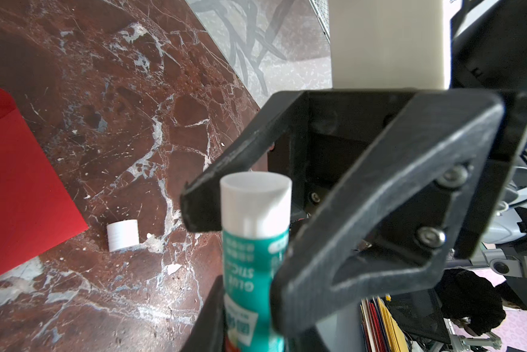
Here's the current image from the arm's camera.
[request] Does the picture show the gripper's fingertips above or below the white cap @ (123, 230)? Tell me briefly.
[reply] The gripper's fingertips appear below the white cap @ (123, 230) in the picture.
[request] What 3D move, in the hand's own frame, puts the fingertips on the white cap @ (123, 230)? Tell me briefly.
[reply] Move 11.9 cm left, 3.9 cm down and 7.7 cm forward.
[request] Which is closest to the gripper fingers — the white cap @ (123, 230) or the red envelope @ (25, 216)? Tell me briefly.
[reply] It's the white cap that's closer.
